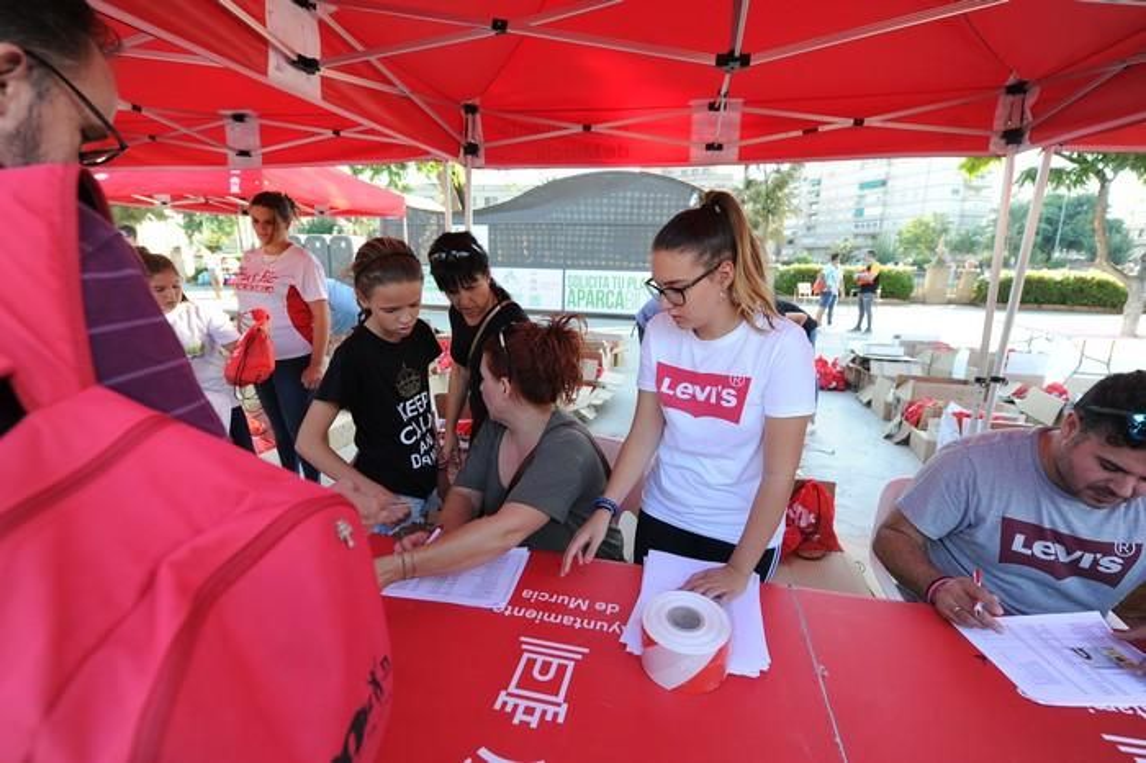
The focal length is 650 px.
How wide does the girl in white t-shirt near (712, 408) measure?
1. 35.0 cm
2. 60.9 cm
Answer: 1
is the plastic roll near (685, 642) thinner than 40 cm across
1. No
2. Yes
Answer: 2
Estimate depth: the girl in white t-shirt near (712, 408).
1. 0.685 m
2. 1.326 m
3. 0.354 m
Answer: 2
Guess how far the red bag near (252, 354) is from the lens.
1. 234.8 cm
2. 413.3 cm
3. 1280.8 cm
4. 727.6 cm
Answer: 1
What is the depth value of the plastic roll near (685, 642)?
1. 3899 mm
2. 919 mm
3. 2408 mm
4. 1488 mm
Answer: 2
